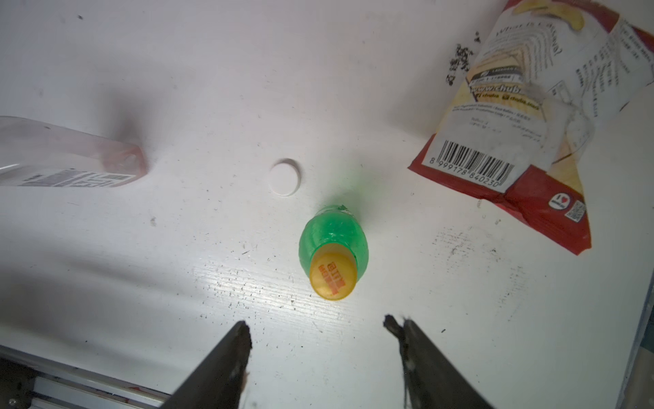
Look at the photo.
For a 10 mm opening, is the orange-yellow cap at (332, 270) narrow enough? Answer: No.
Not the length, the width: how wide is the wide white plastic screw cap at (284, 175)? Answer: About 41 mm.
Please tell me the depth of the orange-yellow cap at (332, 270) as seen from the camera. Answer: About 137 mm.
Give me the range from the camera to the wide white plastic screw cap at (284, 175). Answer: About 289 mm.
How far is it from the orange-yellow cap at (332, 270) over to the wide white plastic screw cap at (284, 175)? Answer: About 176 mm.
